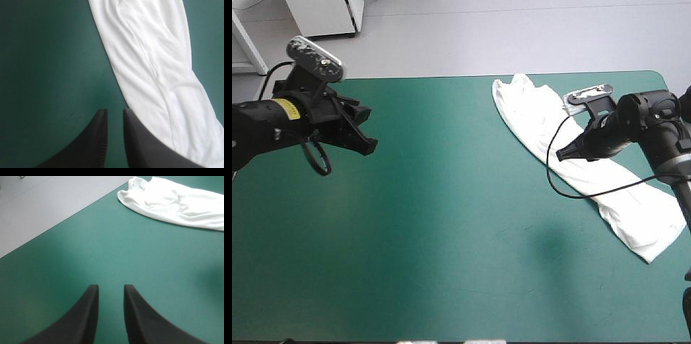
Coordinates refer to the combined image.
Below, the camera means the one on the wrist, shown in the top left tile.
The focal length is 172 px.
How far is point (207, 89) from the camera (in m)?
0.309
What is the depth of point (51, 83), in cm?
29.3
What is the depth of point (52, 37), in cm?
29.7
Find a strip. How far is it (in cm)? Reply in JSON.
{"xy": [154, 69], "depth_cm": 30.4}
